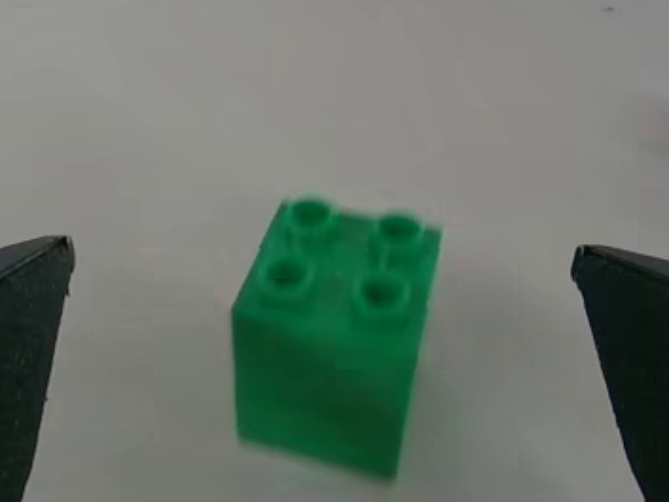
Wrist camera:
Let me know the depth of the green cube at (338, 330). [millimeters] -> Seen from the camera, the green cube at (338, 330) lies at a depth of 126 millimeters.
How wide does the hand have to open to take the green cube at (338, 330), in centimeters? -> The breadth of the green cube at (338, 330) is about 3 centimeters.
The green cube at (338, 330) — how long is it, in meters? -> In the real world, the longest dimension of the green cube at (338, 330) is about 0.05 meters.
